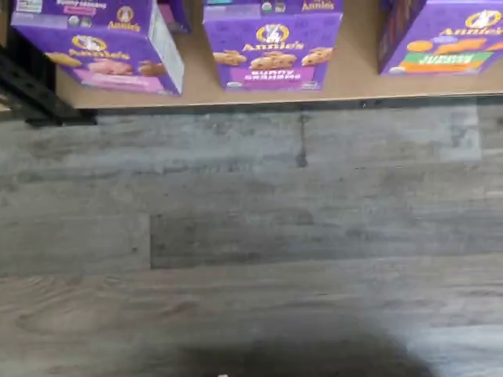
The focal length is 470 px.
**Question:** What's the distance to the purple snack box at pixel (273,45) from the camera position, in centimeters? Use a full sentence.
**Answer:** The estimated depth of the purple snack box at pixel (273,45) from the camera is 52.2 centimeters.

